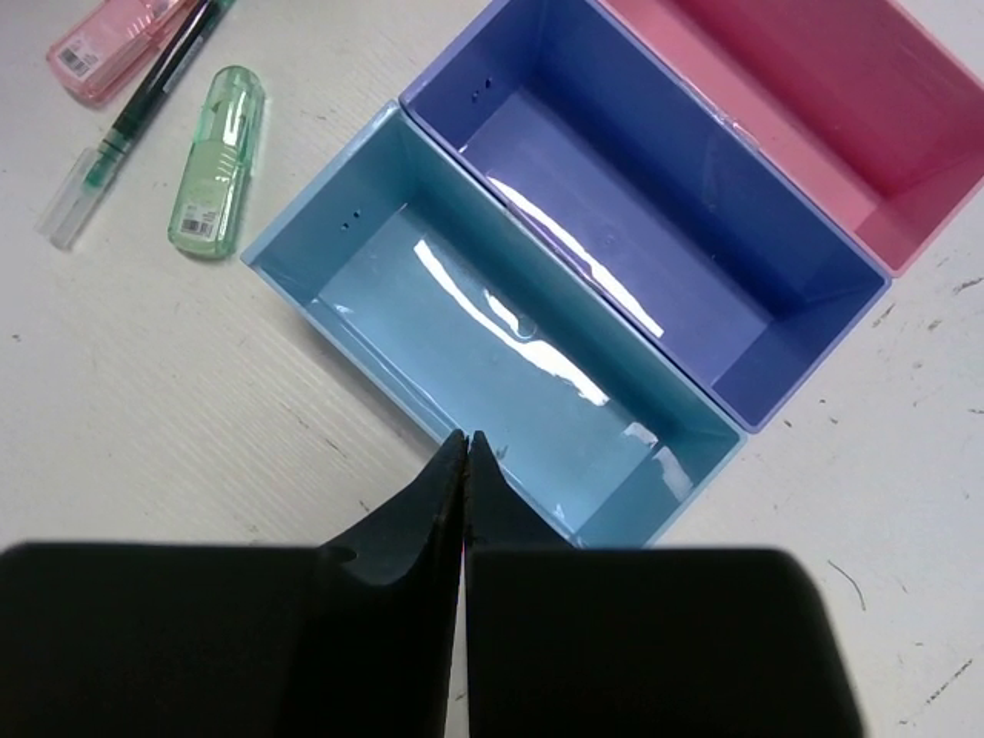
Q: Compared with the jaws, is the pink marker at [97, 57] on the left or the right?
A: left
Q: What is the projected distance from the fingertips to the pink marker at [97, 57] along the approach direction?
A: 0.19 metres
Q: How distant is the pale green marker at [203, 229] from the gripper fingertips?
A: 0.18 metres
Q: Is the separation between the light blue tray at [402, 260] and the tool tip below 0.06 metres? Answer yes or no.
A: no
